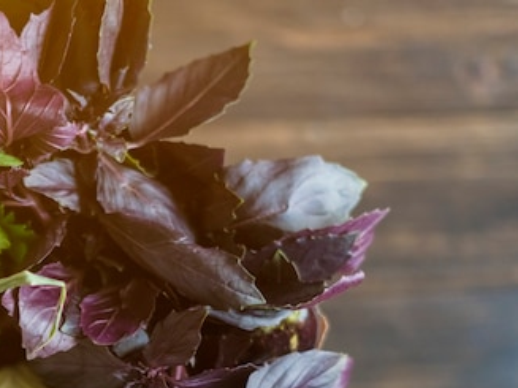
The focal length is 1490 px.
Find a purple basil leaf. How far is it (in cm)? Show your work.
Location: (168, 241)
Endpoints: (97, 174), (246, 306)
Span in pixels = sqrt((246 - 97)^2 + (306 - 174)^2) = 199 px
Actual span: about 7.2 cm
Depth = focal length * actual span / span in pixels = 1490 * 7.2 / 199 = 53.9 cm
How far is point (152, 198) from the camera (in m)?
0.55
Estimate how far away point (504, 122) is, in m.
0.76
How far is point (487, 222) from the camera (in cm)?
76.6
